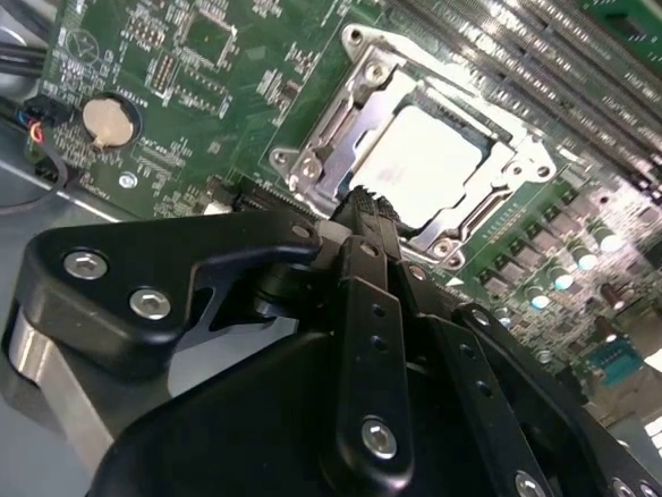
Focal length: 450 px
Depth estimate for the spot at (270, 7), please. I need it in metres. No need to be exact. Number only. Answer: 0.16
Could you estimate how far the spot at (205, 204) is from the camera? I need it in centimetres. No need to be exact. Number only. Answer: 20
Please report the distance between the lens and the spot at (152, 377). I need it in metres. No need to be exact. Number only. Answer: 0.07
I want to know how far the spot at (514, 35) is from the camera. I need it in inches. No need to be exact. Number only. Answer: 6
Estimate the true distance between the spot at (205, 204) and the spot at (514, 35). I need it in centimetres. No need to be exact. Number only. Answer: 14
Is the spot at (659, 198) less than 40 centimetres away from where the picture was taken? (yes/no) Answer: yes
